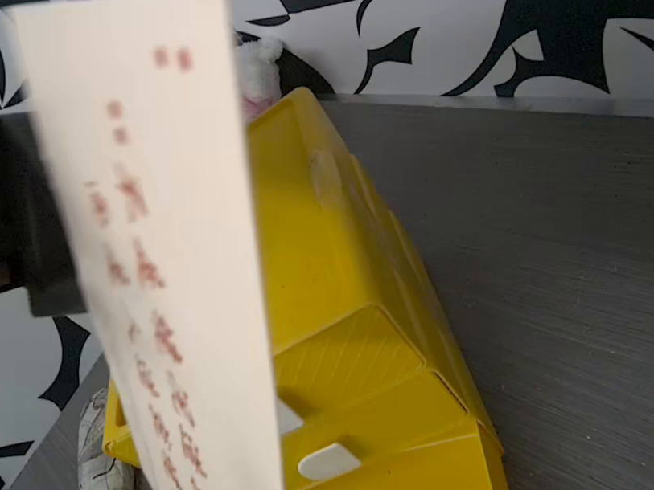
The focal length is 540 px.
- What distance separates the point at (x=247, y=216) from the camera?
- ~68 mm
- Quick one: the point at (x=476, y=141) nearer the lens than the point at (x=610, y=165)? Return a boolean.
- False
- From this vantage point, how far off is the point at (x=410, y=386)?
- ~321 mm
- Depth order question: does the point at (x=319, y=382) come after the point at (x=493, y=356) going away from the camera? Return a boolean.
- False
